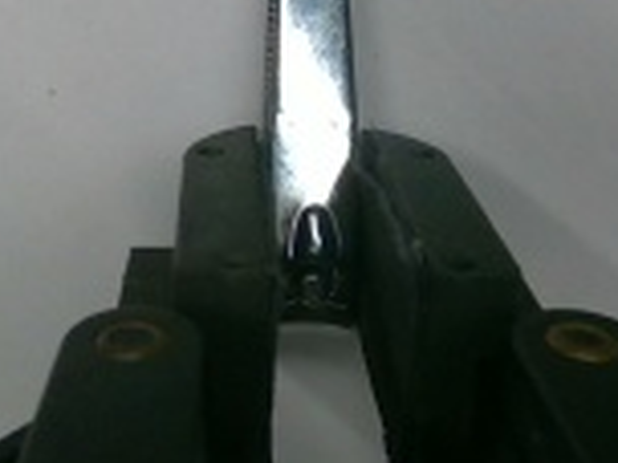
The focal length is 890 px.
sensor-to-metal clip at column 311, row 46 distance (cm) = 8.9
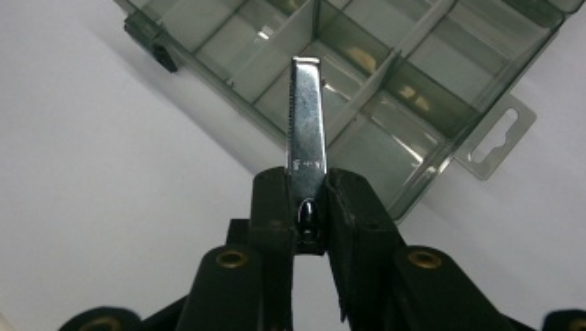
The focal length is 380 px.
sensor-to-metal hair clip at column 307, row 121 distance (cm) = 9.3
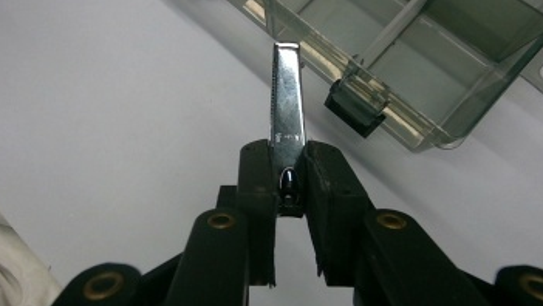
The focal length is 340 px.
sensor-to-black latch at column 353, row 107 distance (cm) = 14.7
